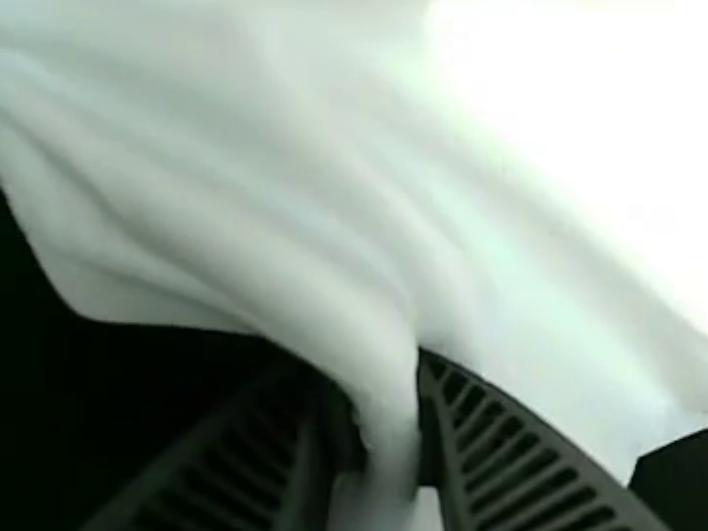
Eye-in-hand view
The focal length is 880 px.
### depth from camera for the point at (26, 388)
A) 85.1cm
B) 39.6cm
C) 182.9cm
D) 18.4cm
D

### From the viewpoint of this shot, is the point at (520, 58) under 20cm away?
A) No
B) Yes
B

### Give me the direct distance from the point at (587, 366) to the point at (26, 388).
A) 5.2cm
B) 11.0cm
B

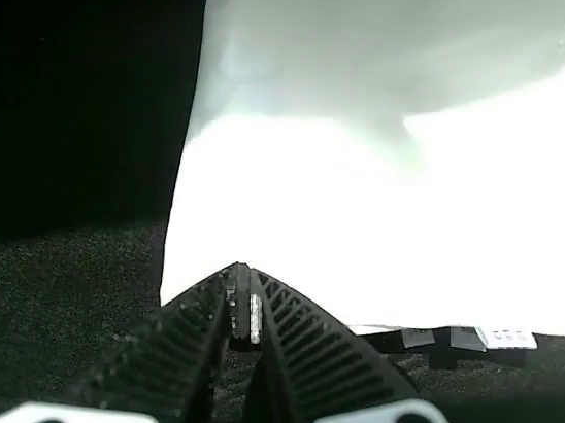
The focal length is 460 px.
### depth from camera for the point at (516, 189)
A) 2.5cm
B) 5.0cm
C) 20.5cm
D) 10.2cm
C

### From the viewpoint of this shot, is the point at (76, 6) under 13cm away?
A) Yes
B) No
B

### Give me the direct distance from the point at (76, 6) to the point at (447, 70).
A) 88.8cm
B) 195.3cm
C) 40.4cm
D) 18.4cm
D

